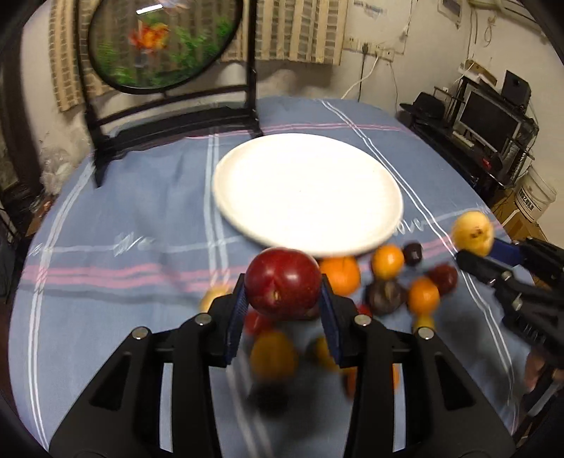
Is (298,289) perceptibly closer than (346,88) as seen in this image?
Yes

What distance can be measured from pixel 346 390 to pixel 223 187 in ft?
0.86

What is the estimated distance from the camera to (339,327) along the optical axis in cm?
7.2

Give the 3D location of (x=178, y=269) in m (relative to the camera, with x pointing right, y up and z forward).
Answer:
(-0.111, -0.050, 0.212)

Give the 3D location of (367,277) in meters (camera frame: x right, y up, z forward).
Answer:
(0.094, -0.059, 0.219)

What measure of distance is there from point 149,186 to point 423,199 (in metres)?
0.45

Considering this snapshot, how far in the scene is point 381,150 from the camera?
0.39m

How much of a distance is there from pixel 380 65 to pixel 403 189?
1066mm

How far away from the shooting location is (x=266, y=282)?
3.60 inches

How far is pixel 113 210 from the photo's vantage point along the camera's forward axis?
26.0 cm

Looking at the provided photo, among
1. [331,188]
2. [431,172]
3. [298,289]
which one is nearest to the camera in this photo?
[298,289]

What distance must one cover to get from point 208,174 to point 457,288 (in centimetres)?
39.6

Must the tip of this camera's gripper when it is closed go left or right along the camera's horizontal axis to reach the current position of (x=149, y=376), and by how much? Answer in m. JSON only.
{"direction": "left", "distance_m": 0.043}

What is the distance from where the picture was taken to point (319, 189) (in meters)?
0.30

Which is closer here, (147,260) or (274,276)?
(274,276)

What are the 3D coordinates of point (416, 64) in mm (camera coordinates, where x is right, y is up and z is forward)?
(836, 984, 866)

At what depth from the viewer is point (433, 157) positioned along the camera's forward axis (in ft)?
1.33

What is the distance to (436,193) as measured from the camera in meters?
0.31

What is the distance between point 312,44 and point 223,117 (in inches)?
27.38

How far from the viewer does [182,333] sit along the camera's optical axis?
0.06 metres

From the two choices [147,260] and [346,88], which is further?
[346,88]

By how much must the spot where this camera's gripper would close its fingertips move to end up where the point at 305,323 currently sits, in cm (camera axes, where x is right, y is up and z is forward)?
(2.3, -5.9, 5.5)

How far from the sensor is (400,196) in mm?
263

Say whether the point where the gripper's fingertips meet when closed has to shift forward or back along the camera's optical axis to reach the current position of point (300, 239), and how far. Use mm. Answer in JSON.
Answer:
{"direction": "forward", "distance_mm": 112}

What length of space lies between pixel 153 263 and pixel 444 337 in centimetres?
33.2

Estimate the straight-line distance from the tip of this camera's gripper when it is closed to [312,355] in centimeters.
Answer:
9.4

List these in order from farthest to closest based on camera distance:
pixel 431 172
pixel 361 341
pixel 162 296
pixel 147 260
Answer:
1. pixel 431 172
2. pixel 147 260
3. pixel 162 296
4. pixel 361 341
